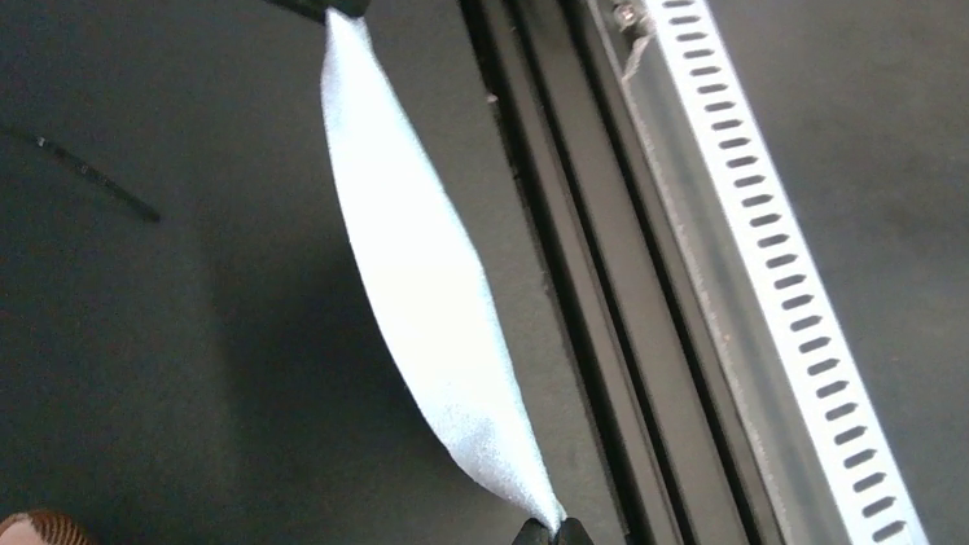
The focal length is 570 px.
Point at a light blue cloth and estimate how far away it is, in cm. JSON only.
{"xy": [421, 269], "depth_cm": 11.0}
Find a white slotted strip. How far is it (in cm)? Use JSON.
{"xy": [810, 343], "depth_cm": 27.3}
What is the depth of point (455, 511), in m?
0.218
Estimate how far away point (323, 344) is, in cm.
22.4
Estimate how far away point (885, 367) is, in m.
0.279
